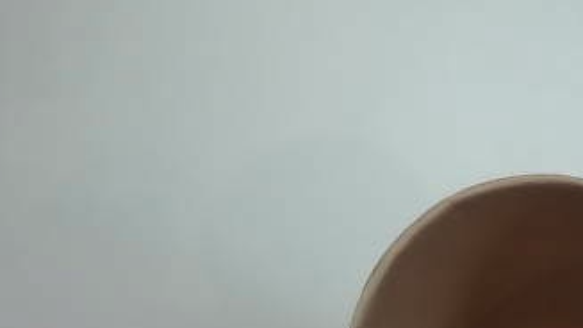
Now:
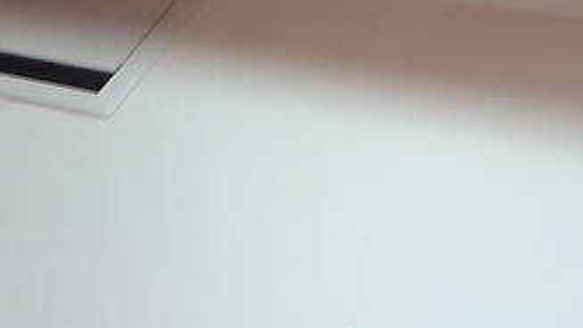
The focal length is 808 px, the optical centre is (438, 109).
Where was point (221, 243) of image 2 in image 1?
out of view
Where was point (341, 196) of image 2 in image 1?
out of view
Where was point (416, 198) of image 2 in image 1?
out of view
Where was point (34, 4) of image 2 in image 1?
out of view
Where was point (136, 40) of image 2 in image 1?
out of view
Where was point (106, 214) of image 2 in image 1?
out of view
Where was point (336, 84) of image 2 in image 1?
out of view
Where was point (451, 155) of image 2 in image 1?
out of view
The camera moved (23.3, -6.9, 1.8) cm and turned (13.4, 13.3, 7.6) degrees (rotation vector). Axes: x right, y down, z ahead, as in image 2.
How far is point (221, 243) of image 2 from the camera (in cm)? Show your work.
Match in image 1: out of view, so can't triangulate
Depth by eye: about 34.2 cm
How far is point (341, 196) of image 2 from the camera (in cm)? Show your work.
Match in image 1: out of view, so can't triangulate
Depth by eye: about 35.4 cm
